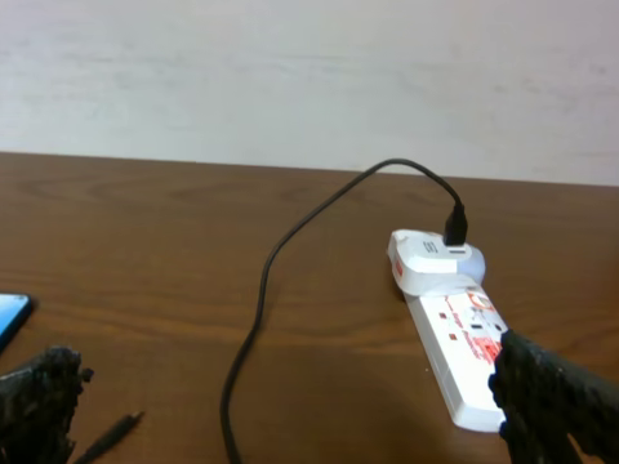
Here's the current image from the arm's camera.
Check whether the distance from the camera to the spot at pixel x=289, y=279 is below 20 centimeters. Answer: No
The spot at pixel x=610, y=48 is less than 80 centimeters from camera, true? Answer: Yes
If I drew a straight line from the spot at pixel x=147, y=54 to the spot at pixel x=289, y=279, how long would it be in cm? Round it. Answer: 37
Does the spot at pixel x=103, y=250 or the spot at pixel x=102, y=56 sit farther from the camera? Answer: spot at pixel x=102, y=56
Tell me the distance from the camera to the spot at pixel x=147, y=54. [cm] Round it. Answer: 53
Going by depth from the camera, is the spot at pixel x=568, y=422 the nearer one relative to the spot at pixel x=83, y=348? Answer: Yes
So how far is the spot at pixel x=83, y=348 from the spot at pixel x=103, y=250 in cm? Round it. Answer: 13
